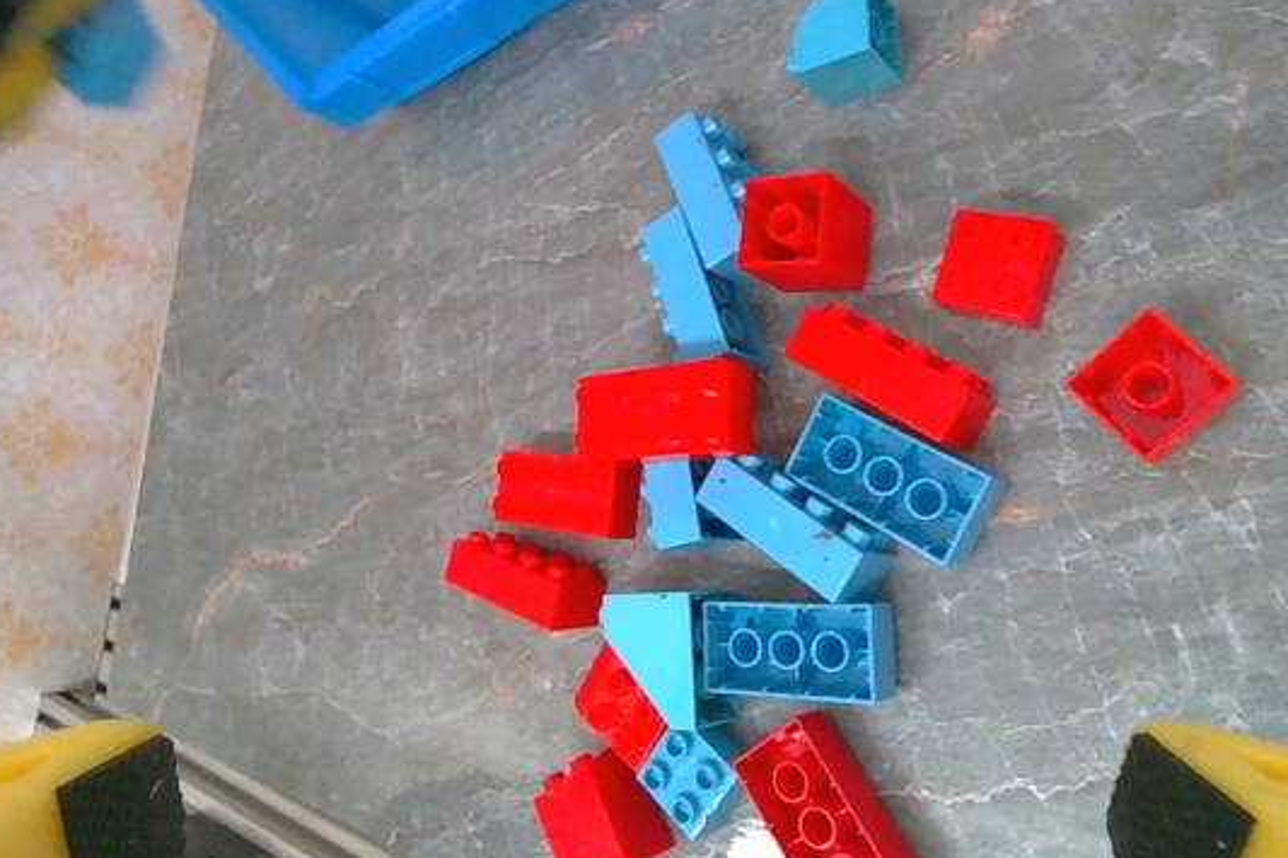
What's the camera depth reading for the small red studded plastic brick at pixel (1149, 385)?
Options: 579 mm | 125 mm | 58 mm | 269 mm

269 mm

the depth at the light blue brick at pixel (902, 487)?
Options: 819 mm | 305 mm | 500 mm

305 mm

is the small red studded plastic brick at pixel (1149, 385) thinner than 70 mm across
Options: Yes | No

Yes

